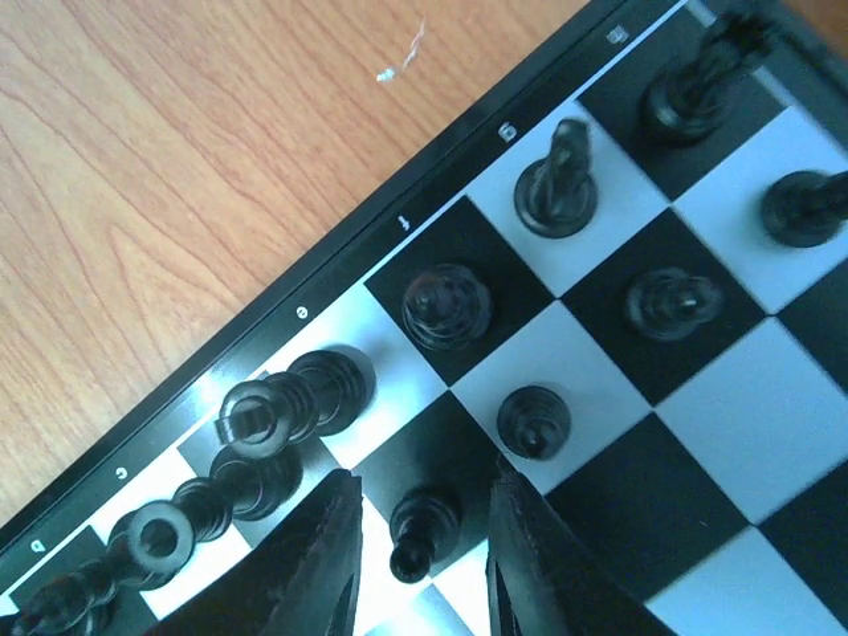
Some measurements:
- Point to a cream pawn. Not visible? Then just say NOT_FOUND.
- NOT_FOUND
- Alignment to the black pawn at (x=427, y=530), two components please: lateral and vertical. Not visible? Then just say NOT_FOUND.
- 1 millimeter left; 15 millimeters down.
